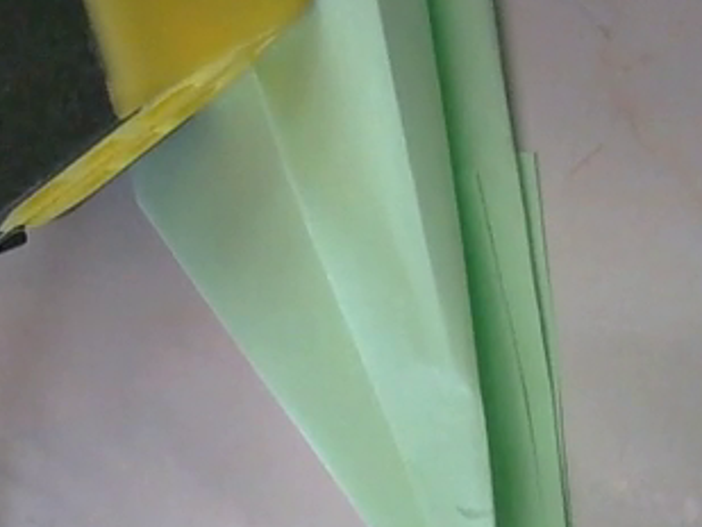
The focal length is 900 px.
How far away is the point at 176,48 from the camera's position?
121 mm

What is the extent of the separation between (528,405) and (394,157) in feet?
0.132

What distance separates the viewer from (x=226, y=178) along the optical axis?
167 millimetres

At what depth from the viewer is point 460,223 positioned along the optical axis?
0.130 metres

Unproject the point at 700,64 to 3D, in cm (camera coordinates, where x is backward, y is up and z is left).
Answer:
(-10.2, 2.2, -3.9)

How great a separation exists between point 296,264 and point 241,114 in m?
0.029

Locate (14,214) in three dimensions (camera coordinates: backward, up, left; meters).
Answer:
(-0.128, 0.007, 0.049)

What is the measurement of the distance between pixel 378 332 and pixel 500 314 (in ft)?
0.079

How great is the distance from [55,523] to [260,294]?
0.136m

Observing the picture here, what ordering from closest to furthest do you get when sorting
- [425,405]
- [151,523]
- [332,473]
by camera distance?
1. [425,405]
2. [332,473]
3. [151,523]

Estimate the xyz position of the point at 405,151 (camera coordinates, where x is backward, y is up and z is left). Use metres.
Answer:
(-0.126, 0.015, -0.008)

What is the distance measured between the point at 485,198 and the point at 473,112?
1.2cm

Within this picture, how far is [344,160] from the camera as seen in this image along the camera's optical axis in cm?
14.3

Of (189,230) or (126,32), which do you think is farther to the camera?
(189,230)

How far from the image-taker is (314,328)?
0.515 feet

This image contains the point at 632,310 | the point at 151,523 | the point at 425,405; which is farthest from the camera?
the point at 151,523

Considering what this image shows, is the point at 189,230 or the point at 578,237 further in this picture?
the point at 189,230

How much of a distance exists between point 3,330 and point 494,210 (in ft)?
0.602

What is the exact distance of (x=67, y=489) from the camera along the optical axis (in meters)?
0.248

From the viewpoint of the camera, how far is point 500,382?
129mm

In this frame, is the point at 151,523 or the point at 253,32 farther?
the point at 151,523

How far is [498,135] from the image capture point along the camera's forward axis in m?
0.123

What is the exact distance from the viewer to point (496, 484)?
13.3cm
